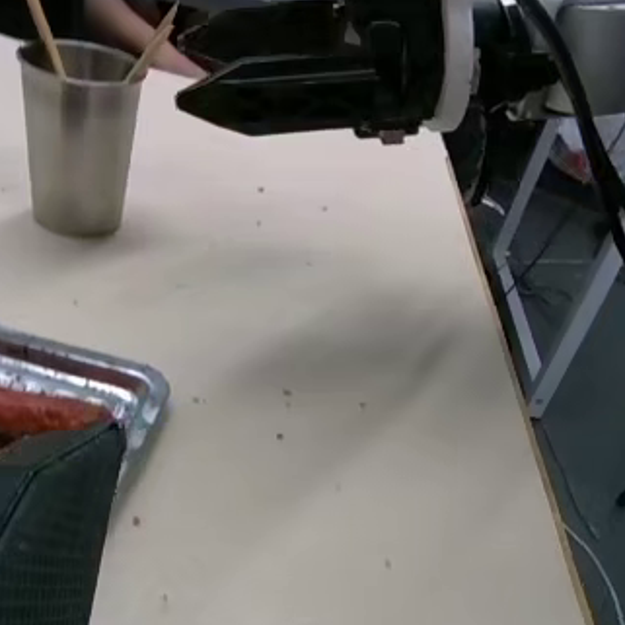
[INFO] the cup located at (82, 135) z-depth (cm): 39
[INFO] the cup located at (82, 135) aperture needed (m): 0.05
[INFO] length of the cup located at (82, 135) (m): 0.11
